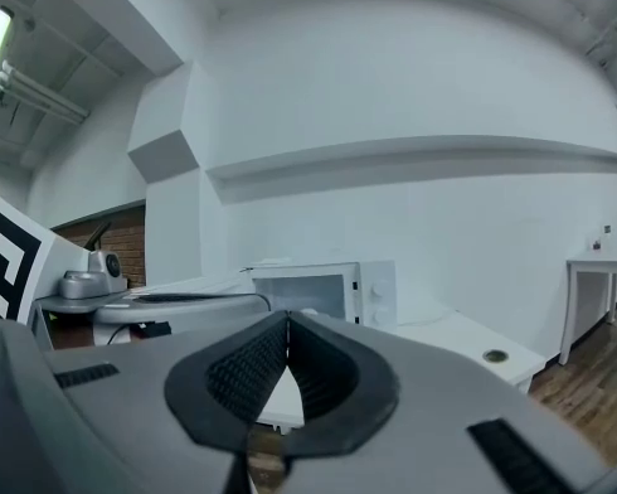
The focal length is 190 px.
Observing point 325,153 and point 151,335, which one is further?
point 325,153

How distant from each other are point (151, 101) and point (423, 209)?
154.9 centimetres

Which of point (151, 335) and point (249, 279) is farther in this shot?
point (249, 279)

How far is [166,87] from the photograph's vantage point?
2.106 feet

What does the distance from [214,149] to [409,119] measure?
93.4cm

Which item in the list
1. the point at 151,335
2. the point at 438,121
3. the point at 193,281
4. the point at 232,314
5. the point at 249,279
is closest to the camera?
the point at 151,335

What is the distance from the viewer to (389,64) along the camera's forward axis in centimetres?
67.9

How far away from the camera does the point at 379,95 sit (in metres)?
0.692

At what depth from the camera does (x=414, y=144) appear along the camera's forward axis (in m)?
0.746

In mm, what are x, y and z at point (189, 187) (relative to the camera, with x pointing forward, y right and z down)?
(779, -571, -277)

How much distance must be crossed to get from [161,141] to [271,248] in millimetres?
749

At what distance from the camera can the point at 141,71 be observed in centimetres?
91.7

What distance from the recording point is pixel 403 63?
0.669 metres

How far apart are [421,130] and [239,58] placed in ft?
3.652

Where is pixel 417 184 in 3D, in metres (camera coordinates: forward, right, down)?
(0.833, 0.536, -0.289)

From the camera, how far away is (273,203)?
3.017 ft

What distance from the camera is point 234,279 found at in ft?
1.643

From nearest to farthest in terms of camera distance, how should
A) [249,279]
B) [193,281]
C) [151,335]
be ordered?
1. [151,335]
2. [193,281]
3. [249,279]

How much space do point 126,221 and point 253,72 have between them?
1.378m

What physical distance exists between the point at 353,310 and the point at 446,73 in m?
1.236

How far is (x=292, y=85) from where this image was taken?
739 millimetres

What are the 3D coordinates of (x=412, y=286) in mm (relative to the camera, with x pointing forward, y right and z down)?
(841, 483, 192)

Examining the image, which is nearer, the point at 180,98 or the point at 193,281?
the point at 193,281
